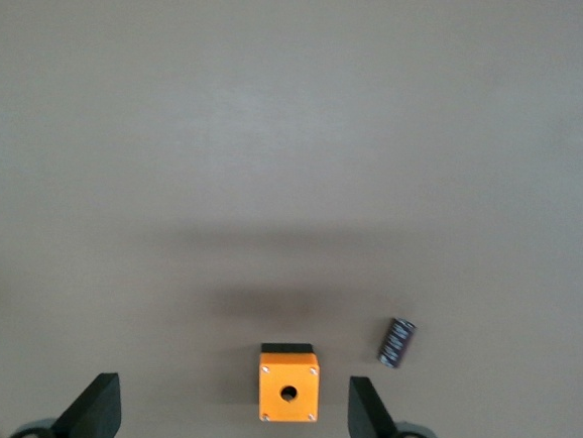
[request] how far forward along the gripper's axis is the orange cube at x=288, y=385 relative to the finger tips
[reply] 0.302 m in the pointing direction.
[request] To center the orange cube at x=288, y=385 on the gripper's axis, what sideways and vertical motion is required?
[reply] Shift 0.045 m right and 0.151 m down.
